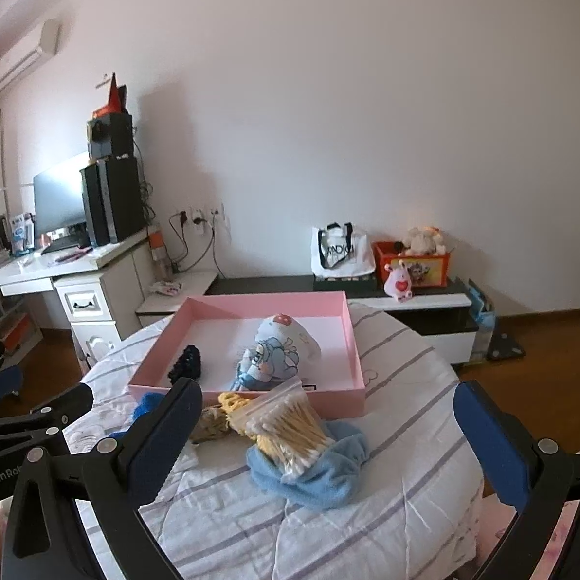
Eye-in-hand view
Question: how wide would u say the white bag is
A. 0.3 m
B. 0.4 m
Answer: A

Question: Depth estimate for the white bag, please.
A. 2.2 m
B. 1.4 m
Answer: B

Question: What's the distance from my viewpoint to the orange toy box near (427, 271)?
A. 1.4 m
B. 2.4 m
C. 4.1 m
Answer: A

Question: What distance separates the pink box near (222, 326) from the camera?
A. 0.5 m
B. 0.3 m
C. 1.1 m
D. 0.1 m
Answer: A

